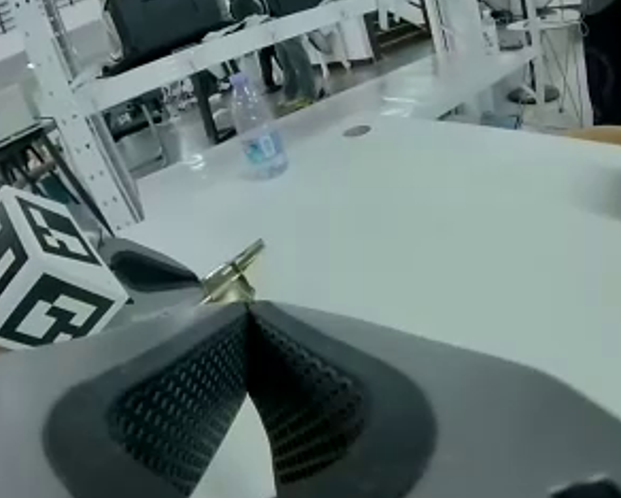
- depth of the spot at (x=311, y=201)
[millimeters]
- 470 mm.
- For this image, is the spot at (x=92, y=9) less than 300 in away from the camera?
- Yep.
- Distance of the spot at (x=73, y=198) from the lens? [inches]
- 87.0 in.
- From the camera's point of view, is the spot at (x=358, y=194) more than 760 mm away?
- Nope.
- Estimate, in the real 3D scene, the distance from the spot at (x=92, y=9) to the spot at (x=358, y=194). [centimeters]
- 513.7 cm.
